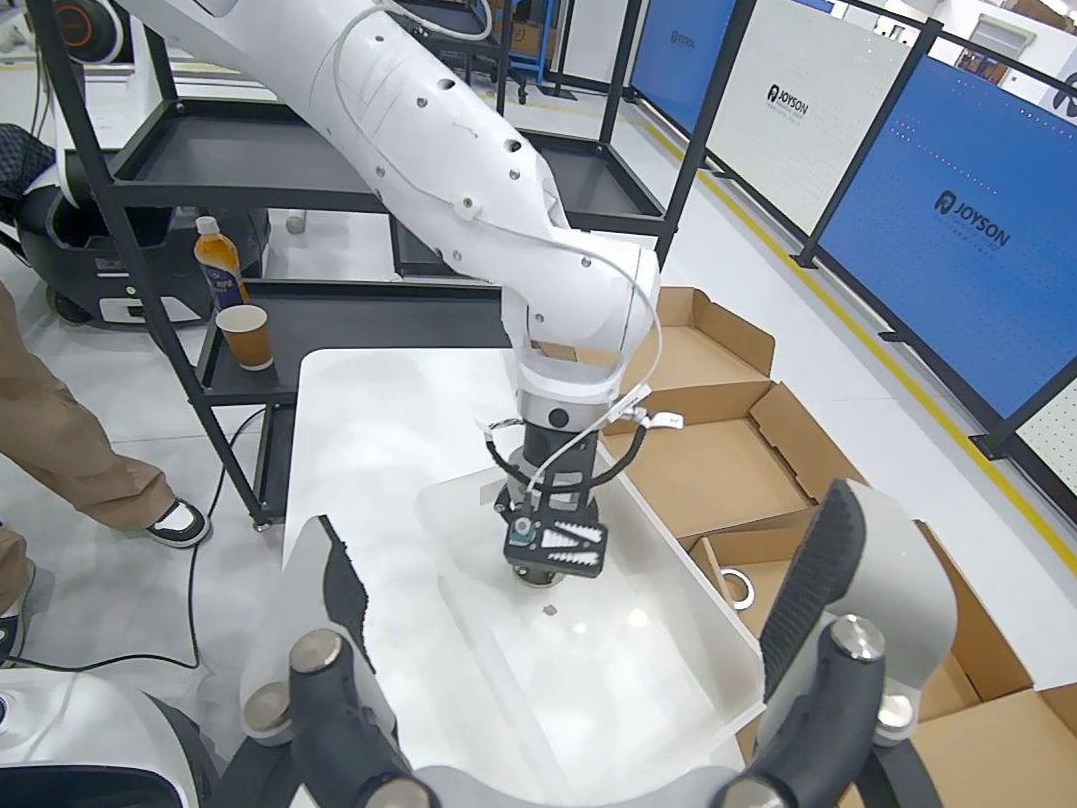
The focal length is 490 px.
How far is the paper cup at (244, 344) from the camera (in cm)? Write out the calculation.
Actual size ≈ 10.8 cm
Endpoints: (239, 305), (248, 369)
Size in pixels = √((248 − 239)² + (369 − 305)²) = 65 px
Distance from the camera = focal length × actual size ÷ size in pixels = 490 × 10.8 ÷ 65 = 81.4 cm
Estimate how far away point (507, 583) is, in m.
0.464
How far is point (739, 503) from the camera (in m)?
0.599
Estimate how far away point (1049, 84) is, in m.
1.463
